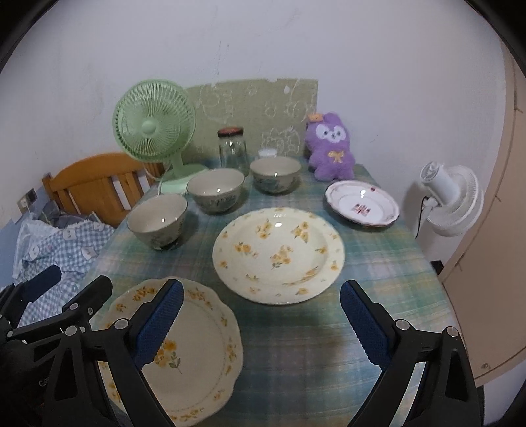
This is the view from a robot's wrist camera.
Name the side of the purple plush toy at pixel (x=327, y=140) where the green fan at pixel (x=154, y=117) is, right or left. left
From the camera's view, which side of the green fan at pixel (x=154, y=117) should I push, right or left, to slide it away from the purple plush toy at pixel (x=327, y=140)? right
